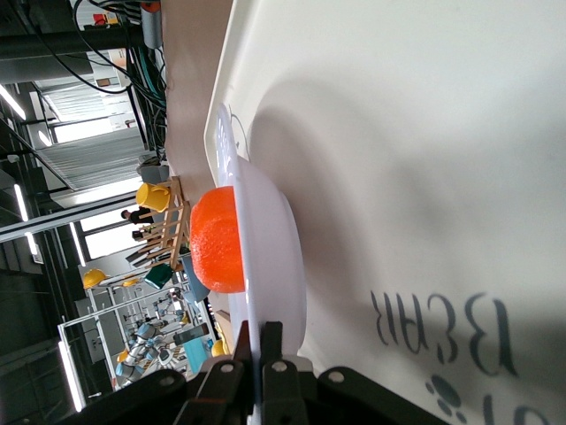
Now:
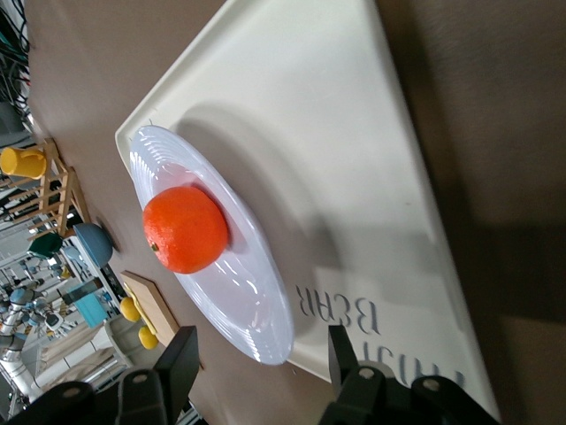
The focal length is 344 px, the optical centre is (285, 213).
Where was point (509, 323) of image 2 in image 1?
out of view
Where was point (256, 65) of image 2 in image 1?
out of view
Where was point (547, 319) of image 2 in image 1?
out of view
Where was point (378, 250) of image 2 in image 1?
[509, 170]
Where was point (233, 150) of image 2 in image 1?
[295, 95]
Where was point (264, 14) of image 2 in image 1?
out of view
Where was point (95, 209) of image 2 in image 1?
hidden
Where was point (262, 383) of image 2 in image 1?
out of view
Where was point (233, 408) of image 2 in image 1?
out of view
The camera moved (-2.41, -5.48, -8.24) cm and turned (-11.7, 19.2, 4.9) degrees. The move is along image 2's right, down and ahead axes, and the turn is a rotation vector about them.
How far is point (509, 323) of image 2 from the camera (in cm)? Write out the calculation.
Match in image 1: out of view, so can't triangulate
Estimated depth ≈ 14.9 cm
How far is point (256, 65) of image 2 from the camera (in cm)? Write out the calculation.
Match in image 1: out of view, so can't triangulate
Estimated depth ≈ 18.6 cm
